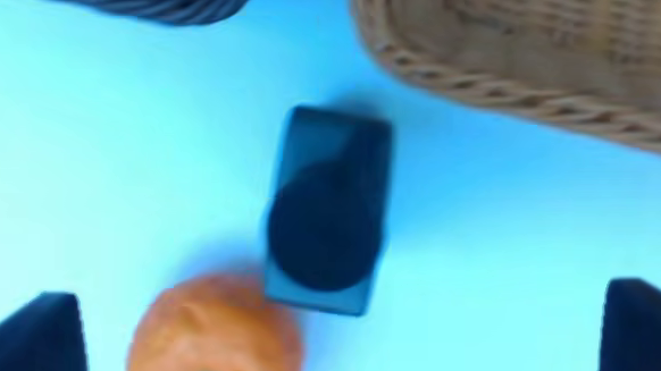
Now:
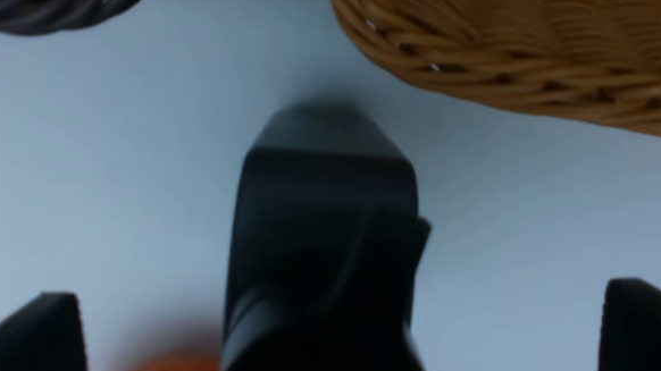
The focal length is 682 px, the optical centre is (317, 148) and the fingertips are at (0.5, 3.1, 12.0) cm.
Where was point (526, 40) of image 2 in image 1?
[485, 63]
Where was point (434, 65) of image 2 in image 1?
[420, 73]
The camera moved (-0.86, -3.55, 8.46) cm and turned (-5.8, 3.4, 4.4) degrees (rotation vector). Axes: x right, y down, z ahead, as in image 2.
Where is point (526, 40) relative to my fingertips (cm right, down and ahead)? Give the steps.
Match in image 1: (485, 63)
Lens distortion: small
Corrected for the turn = (485, 63) rotated by (5.8, -3.4, -4.4) degrees = (436, -18)
Shift in x = 436 − 526 = -90 px
Pixels from centre = 436 − 317 = 119 px
Depth = (focal length × move right − pixels from centre × move ahead) ÷ shift = (682 × (-0.86) − 119 × 8.46) ÷ (-90) = (-586.52 − 1006.74) ÷ (-90) = -1593.26 ÷ (-90) = 17.7 cm
Right of the camera = (x − centre x) × depth ÷ focal length = (526 − 317) × 17.7 ÷ 682 = 5.4 cm
Down from the camera = (y − centre y) × depth ÷ focal length = (40 − 148) × 17.7 ÷ 682 = -2.8 cm
Offset = (right, down, depth) − fingertips = (5.4, -2.8, 17.7) − (0.5, 3.1, 12.0) = (4.9, -5.9, 5.7) cm
Between the fingers? no
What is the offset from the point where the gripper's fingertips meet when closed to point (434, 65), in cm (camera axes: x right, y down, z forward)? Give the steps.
Match in image 1: (420, 73)
Lens distortion: small
Corrected for the turn = (420, 73) rotated by (5.8, -3.4, -4.4) degrees = (372, -3)
Shift in y = -3 − 65 = -68 px
Pixels from centre = -3 − 148 = -151 px
Depth = (focal length × move down − pixels from centre × move ahead) ÷ shift = (682 × (-3.55) − (-151) × 8.46) ÷ (-68) = (-2421.1 − (-1277.46)) ÷ (-68) = -1143.64 ÷ (-68) = 16.8 cm
Right of the camera = (x − centre x) × depth ÷ focal length = (434 − 317) × 16.8 ÷ 682 = 2.9 cm
Down from the camera = (y − centre y) × depth ÷ focal length = (65 − 148) × 16.8 ÷ 682 = -2.0 cm
Offset = (right, down, depth) − fingertips = (2.9, -2.0, 16.8) − (0.5, 3.1, 12.0) = (2.4, -5.1, 4.8) cm
Between the fingers? no
